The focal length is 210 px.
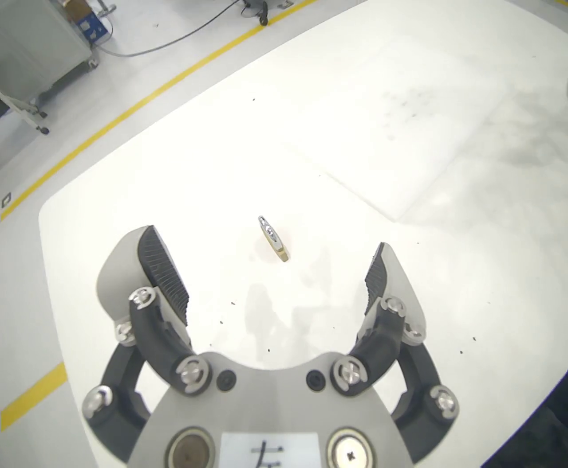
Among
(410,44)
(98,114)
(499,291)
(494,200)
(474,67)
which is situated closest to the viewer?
(499,291)

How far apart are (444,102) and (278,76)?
25.8cm

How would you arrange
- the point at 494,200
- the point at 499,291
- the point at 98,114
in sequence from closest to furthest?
the point at 499,291
the point at 494,200
the point at 98,114

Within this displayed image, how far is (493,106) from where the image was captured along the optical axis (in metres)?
0.271

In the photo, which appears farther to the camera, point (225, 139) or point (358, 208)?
point (225, 139)

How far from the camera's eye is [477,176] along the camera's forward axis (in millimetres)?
243

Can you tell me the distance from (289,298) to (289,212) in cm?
10.2

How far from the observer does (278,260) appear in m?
0.247

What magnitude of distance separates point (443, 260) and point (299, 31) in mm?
2205

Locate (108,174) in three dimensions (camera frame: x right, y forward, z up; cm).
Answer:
(-27.8, 33.8, 10.1)

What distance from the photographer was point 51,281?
11.35 inches

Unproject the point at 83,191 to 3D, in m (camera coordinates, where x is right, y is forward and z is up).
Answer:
(-0.320, 0.336, 0.072)

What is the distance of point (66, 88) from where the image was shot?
6.753 feet

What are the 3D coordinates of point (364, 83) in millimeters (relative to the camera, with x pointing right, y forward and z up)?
(136, 314, 232)

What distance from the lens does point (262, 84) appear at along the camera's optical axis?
1.141 ft

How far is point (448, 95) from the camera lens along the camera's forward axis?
0.286 m

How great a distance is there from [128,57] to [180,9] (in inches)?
36.04

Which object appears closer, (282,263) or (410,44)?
(282,263)

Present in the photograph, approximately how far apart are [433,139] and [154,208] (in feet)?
1.284

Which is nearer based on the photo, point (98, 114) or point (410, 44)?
point (410, 44)

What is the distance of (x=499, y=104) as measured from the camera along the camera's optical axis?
10.62 inches

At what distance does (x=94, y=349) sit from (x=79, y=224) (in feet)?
0.626

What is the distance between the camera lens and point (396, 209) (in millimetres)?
245
